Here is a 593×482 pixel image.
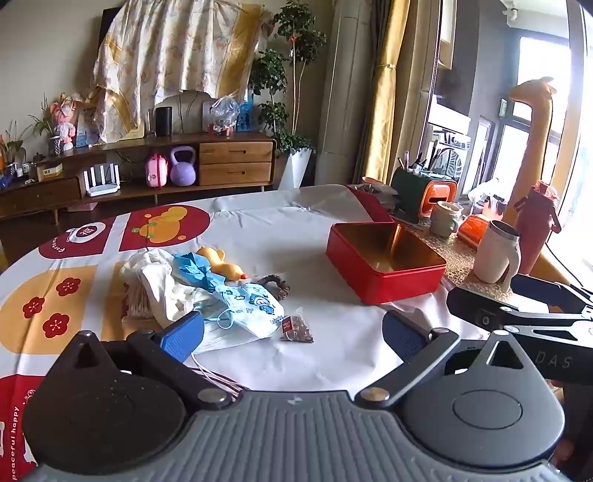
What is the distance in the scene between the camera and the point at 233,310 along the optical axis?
0.342 meters

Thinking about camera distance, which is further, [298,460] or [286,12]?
[286,12]

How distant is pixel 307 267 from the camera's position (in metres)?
0.509

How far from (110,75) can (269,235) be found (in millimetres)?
1614

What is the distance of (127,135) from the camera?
4.959ft

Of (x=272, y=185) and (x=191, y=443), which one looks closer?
(x=191, y=443)

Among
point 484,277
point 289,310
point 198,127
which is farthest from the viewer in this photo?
point 198,127

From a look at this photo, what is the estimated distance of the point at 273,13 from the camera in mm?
1434

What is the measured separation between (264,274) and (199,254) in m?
0.118

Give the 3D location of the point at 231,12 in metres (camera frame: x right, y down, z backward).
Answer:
(-0.420, -1.583, -1.349)

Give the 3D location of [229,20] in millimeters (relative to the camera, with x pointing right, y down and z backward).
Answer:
(-433, -1522, -1378)

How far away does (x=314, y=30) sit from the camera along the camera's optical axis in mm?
1443

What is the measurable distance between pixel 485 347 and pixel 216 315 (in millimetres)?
313

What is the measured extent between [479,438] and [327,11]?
227.6 cm

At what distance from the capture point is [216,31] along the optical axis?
1381mm

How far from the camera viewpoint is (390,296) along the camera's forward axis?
435 millimetres

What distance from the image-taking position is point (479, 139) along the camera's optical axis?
216.7cm

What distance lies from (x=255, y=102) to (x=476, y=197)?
2316 mm

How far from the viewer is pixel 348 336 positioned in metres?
0.372

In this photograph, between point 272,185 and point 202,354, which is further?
point 272,185

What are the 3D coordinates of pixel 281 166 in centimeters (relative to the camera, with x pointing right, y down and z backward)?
(-8.5, -55.4, -188.0)

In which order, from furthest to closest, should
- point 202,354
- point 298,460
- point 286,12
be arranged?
1. point 286,12
2. point 202,354
3. point 298,460

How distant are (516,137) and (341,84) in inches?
80.44
